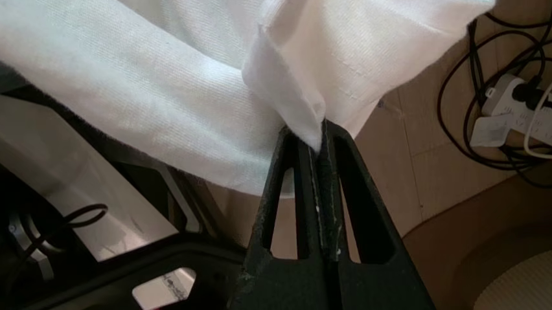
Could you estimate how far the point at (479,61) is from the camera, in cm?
77.1 centimetres

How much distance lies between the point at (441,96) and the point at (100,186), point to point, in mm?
643 millimetres

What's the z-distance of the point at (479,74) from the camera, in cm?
78.2 centimetres

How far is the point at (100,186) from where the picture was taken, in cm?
44.3 centimetres

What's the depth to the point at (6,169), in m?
0.408 metres

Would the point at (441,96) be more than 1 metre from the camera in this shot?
No

